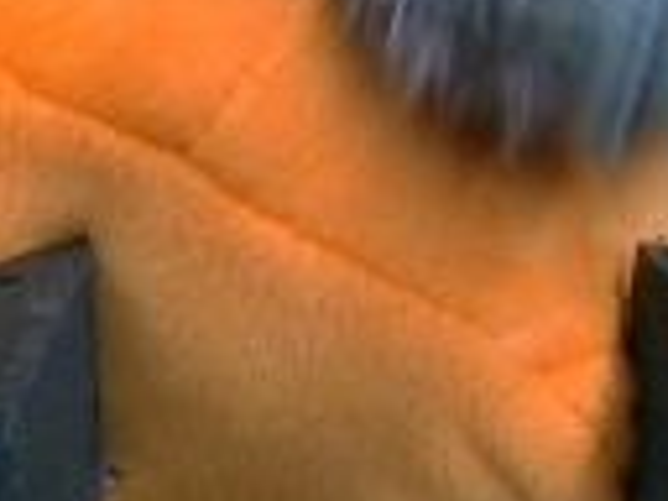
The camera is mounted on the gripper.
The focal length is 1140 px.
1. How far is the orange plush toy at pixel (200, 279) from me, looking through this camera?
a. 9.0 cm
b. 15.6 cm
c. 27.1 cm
a
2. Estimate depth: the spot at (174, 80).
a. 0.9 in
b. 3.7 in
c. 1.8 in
b
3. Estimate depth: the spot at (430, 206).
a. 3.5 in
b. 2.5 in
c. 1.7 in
a
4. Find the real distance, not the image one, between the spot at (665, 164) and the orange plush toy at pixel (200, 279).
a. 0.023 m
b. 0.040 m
b
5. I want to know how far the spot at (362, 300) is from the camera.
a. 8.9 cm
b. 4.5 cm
a
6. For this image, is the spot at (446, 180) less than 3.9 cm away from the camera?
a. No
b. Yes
a
